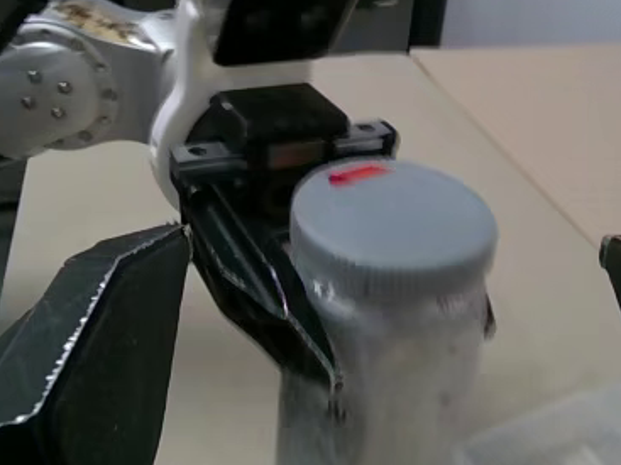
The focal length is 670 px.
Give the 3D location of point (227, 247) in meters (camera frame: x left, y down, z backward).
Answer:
(0.021, 0.004, -0.169)

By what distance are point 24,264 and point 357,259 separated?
31.8 centimetres

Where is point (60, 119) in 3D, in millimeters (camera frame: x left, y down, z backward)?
(99, -45, -268)

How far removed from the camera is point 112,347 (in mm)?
73

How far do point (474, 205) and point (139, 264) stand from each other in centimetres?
9.4

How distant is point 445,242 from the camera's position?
14.1 cm

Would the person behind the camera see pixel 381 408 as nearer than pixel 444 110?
Yes

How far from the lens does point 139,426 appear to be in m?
0.081

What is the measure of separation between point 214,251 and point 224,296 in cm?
1.2

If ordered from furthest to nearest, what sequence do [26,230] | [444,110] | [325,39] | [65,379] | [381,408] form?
[444,110], [26,230], [325,39], [381,408], [65,379]

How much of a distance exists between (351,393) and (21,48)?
0.618 ft

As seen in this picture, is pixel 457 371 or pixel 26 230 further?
pixel 26 230

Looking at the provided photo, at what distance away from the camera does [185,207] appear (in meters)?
0.192

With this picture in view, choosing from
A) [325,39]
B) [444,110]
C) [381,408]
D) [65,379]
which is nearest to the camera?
[65,379]

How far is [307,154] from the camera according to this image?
0.201 m

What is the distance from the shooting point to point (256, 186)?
0.197 m

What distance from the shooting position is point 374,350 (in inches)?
5.54

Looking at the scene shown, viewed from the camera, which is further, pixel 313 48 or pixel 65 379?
pixel 313 48

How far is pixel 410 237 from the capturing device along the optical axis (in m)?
0.142

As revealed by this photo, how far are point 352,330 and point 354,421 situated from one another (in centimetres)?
2.6

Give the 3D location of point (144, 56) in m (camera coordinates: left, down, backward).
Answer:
(0.064, -0.068, -0.257)

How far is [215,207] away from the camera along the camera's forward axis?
0.610 ft

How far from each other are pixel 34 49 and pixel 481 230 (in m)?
0.190
